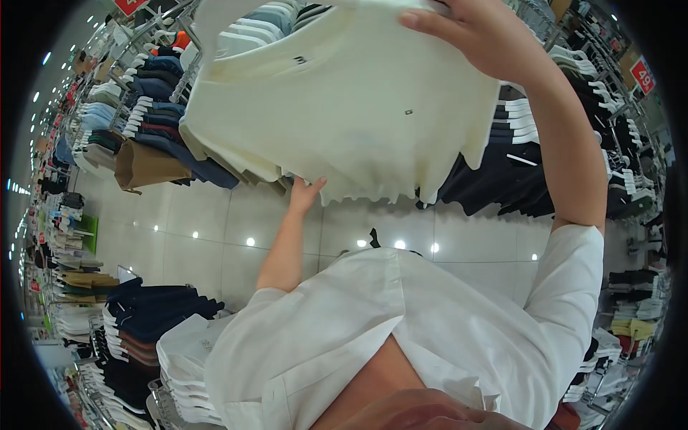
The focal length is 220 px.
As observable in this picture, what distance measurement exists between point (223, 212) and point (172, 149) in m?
0.826

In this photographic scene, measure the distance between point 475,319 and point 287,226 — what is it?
42.9 centimetres

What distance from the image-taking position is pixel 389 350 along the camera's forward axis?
0.671ft

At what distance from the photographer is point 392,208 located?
1434 mm

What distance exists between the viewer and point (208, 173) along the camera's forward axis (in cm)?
95.8

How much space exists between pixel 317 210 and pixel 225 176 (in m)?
0.621

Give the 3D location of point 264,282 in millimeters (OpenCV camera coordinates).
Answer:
(-176, 144, 445)

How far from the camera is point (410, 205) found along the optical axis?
133.8cm

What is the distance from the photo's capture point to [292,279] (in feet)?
1.515

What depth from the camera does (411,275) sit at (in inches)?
14.68

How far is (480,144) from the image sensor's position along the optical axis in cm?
30.2

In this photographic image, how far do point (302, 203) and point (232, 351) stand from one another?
0.374 meters

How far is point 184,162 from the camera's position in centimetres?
84.3

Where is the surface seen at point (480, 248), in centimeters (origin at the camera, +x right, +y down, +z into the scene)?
(99.6, 23.3, 139.7)

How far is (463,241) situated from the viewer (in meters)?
1.423

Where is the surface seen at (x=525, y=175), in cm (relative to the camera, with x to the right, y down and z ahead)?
(61.5, -14.1, 55.9)
